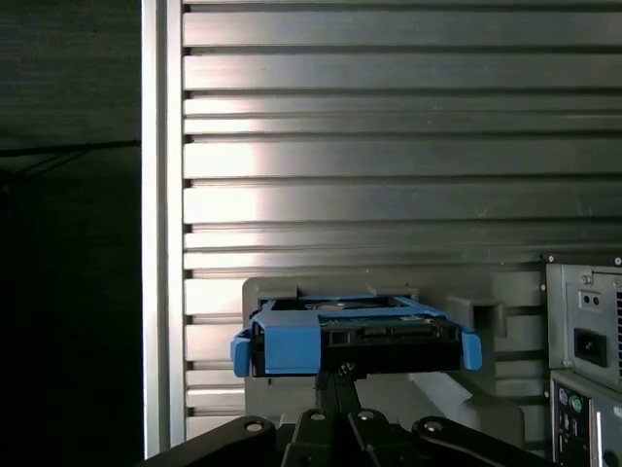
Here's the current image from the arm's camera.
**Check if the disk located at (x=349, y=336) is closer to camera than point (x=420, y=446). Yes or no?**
No

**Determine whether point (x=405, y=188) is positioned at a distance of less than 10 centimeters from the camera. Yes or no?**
No

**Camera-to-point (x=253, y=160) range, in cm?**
33

